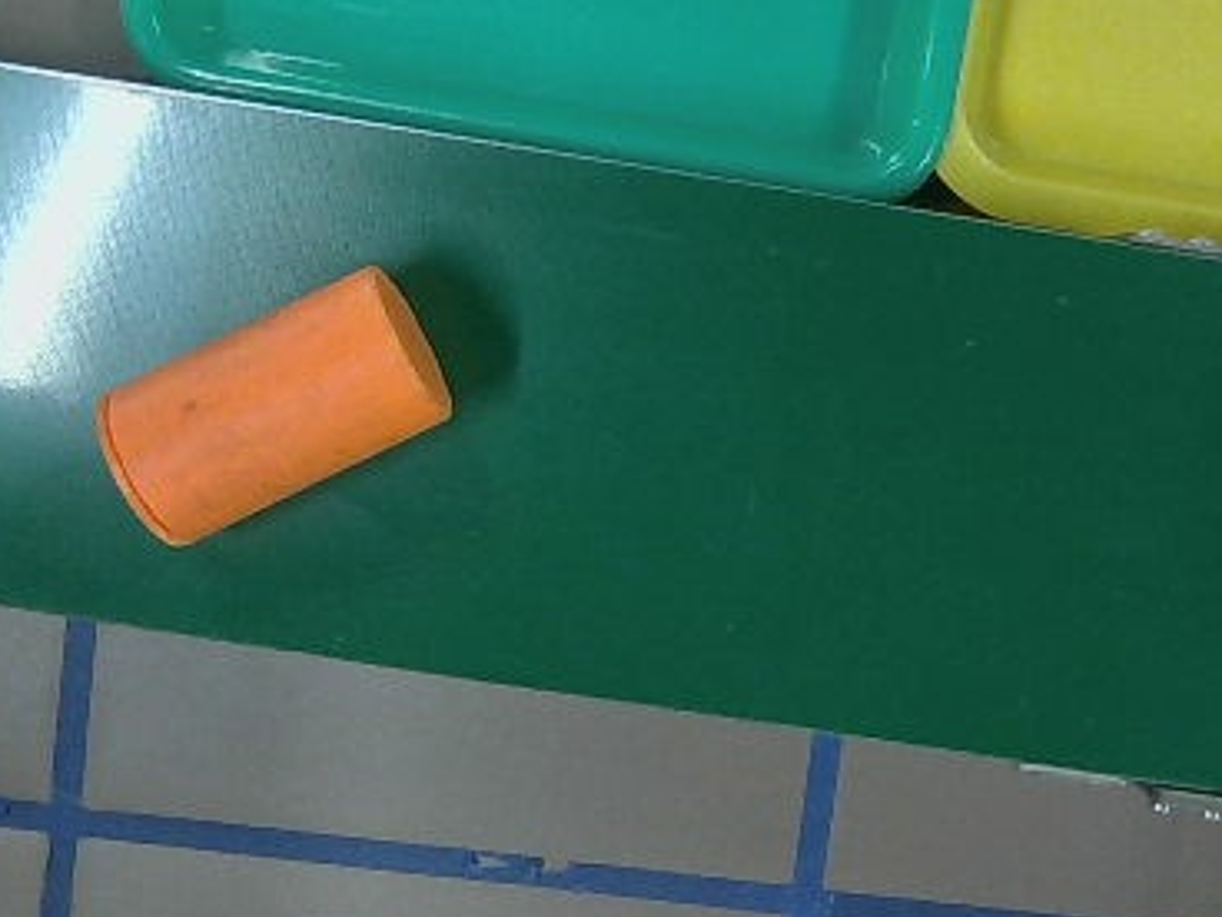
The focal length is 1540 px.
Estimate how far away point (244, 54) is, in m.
0.48
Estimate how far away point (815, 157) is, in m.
0.47
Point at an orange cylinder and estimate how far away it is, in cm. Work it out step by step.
Position in the image: (320, 383)
Opposite edges: (121, 483), (424, 332)
Apparent size = √((424 - 121)² + (483 - 332)²) = 339 px
True size ≈ 8.8 cm
Distance from the camera = focal length × true size / apparent size = 1540 × 8.8 / 339 = 40.0 cm
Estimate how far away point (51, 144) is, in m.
0.42
